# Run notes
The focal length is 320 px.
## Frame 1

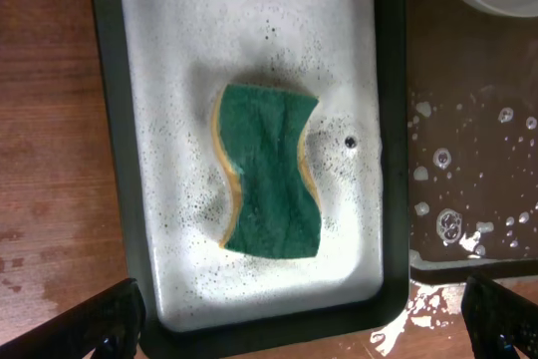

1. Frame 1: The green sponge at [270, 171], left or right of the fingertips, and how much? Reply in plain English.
24mm left, approximately.
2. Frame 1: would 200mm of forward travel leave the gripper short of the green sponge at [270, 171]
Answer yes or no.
No.
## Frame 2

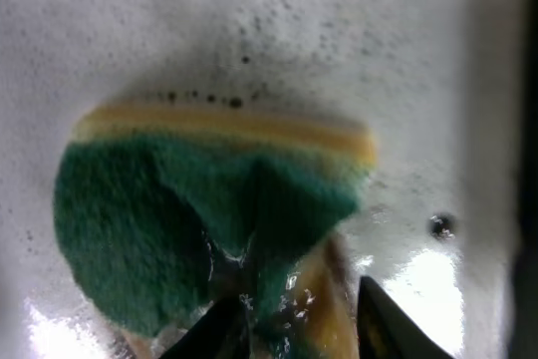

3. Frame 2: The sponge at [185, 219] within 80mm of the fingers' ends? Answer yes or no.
Yes.
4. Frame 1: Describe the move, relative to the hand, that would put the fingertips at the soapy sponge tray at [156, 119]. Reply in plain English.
The soapy sponge tray at [156, 119] is 102mm left, 13mm up and 145mm forward.
